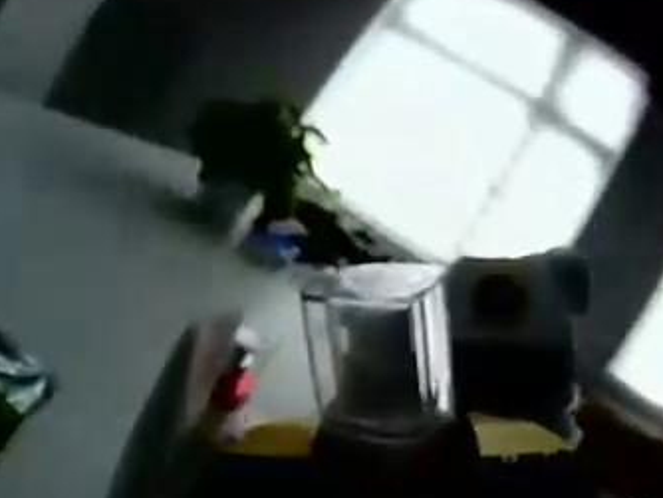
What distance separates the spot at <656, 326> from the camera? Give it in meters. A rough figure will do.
1.94 m

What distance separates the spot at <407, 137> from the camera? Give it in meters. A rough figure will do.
2.31 m

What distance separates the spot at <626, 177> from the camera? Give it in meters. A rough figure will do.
1.99 m

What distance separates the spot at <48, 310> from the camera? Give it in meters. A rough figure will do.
0.36 m

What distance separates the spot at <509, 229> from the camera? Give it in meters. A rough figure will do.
2.18 m

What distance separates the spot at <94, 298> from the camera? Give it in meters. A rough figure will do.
0.44 m

